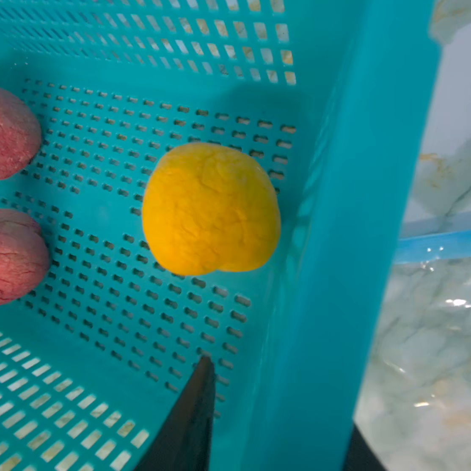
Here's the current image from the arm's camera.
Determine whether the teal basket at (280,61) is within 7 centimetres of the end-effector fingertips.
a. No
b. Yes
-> a
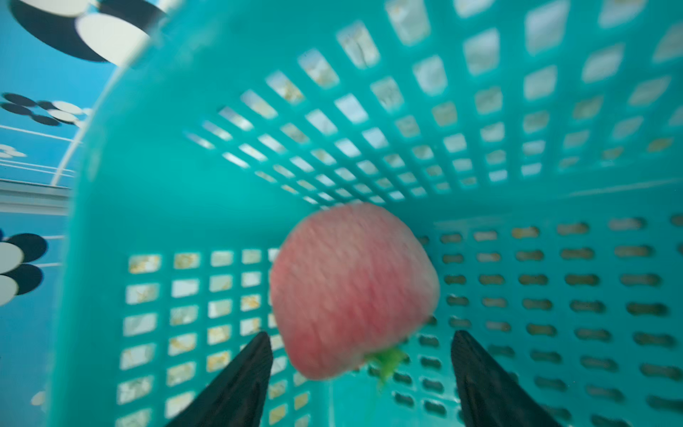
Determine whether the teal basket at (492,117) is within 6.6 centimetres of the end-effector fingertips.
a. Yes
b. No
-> b
